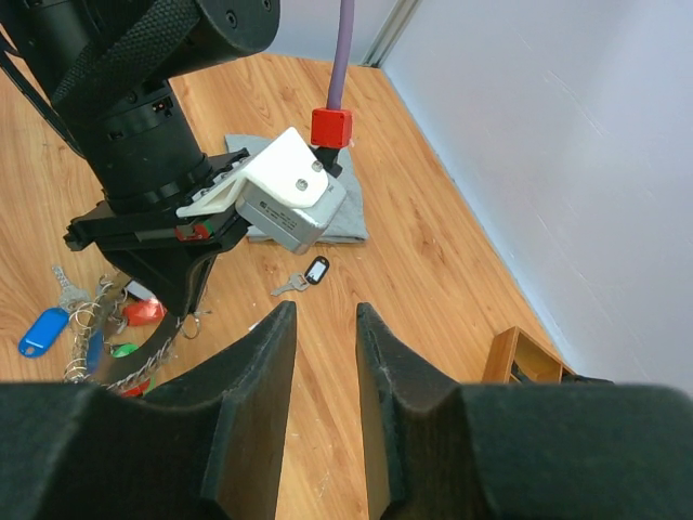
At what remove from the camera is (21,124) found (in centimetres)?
46.2

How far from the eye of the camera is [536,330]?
0.694 metres

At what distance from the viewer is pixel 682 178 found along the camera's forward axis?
547 mm

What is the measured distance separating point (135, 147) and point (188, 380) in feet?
0.550

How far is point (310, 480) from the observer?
41.0cm

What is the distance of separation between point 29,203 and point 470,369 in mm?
561

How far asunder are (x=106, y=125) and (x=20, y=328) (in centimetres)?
26.7

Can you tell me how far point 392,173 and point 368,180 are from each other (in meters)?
0.062

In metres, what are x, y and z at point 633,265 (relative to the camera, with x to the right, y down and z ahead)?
(0.423, 0.013, 0.607)

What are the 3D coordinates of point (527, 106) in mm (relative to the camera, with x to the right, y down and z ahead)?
(306, -250, 694)

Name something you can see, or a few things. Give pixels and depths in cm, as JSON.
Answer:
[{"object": "black tag", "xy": [317, 269], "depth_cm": 54.4}, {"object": "table", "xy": [325, 311], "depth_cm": 52.1}]

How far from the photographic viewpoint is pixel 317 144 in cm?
21.6

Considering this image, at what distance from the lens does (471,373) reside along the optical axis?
0.580 meters

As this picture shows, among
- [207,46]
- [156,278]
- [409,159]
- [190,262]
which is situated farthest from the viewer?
[409,159]

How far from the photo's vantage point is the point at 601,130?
61.4 centimetres

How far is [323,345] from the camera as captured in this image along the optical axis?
0.495 meters

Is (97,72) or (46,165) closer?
(97,72)

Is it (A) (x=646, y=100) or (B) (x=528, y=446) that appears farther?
(A) (x=646, y=100)
